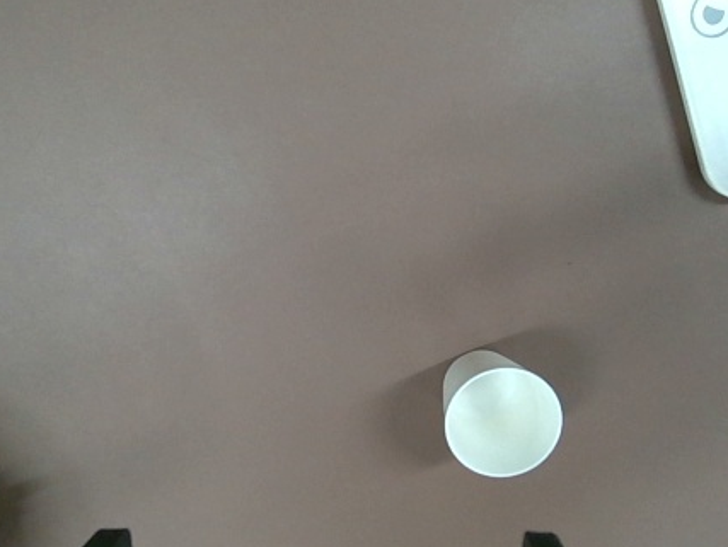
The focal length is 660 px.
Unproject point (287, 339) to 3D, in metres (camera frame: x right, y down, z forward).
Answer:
(-0.058, 0.051, 0.502)

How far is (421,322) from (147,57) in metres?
0.273

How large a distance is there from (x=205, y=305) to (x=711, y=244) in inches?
15.12

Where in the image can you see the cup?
(502, 418)

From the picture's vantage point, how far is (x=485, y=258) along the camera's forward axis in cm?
49.5

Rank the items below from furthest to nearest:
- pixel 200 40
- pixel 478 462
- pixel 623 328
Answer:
1. pixel 623 328
2. pixel 200 40
3. pixel 478 462

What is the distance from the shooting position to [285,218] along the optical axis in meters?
0.488

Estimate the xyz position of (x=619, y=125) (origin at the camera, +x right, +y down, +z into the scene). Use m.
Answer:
(0.185, -0.107, 0.482)

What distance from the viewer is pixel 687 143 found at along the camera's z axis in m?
0.485

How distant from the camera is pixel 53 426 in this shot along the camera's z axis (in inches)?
20.05

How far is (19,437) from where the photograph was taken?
0.510 meters

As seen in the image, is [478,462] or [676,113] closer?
[478,462]

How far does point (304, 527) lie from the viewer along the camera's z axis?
0.526 metres

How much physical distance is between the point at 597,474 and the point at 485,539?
10.6 centimetres

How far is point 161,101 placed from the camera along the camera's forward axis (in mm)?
474

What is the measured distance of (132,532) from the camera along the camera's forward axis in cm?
52.5

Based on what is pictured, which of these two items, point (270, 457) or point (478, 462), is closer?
point (478, 462)

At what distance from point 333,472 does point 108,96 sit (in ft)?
1.072
